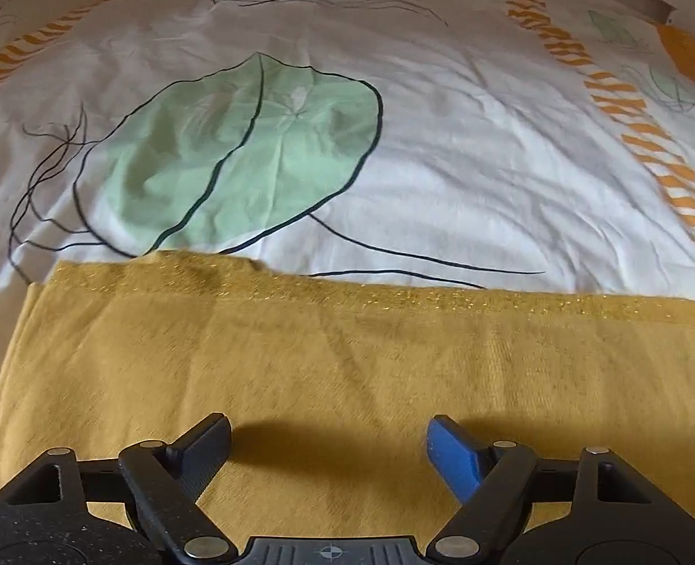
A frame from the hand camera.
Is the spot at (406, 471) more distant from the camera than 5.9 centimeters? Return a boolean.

true

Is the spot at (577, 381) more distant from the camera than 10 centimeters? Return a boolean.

true

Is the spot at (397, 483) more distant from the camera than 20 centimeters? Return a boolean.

false

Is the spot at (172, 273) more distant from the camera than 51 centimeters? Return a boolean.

false

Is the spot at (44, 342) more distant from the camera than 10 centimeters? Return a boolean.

true

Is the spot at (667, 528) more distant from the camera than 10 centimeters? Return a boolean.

false

